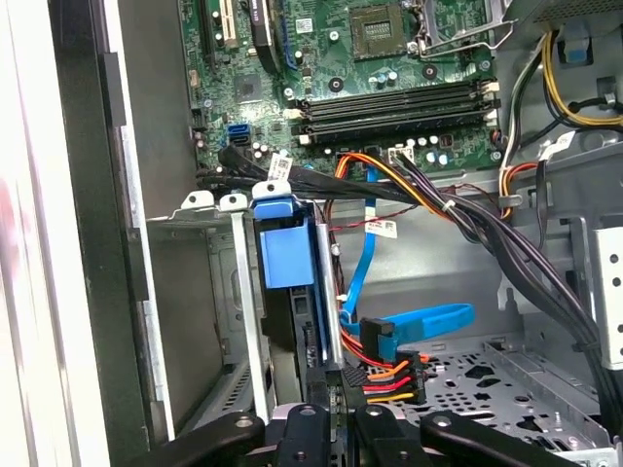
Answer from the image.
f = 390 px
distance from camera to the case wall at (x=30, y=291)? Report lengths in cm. 35.0
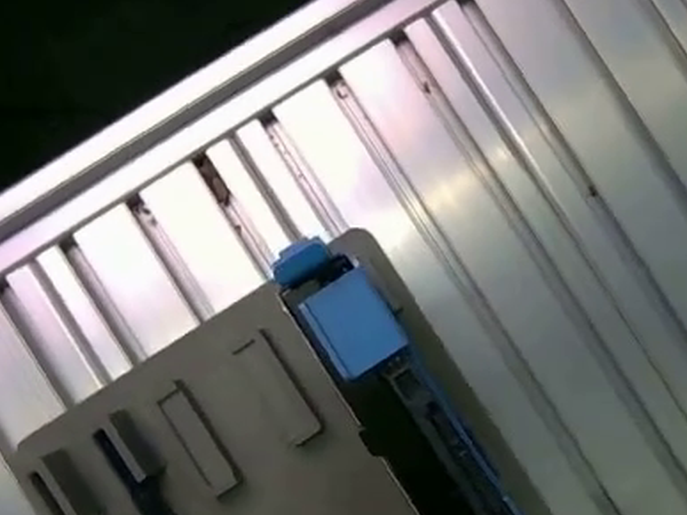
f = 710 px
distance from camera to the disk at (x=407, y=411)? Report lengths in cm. 19.8
